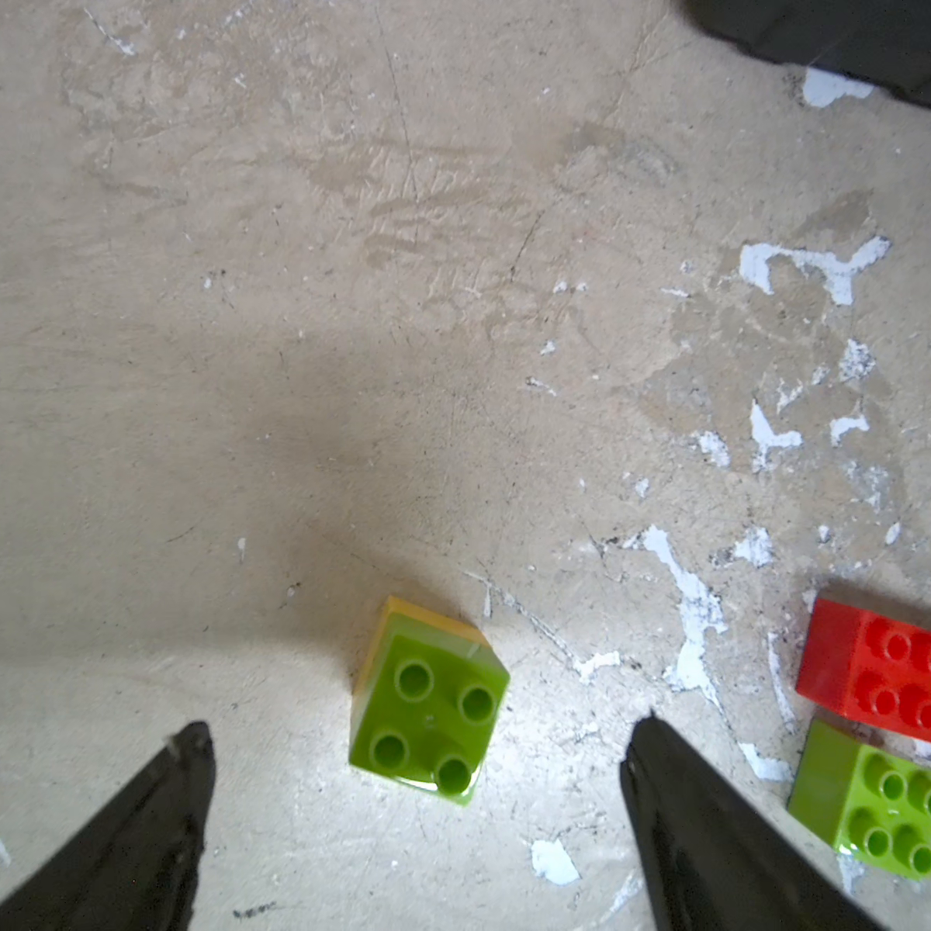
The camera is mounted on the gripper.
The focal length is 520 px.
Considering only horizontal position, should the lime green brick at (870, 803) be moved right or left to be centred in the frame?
left
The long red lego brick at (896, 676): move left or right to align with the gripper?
left
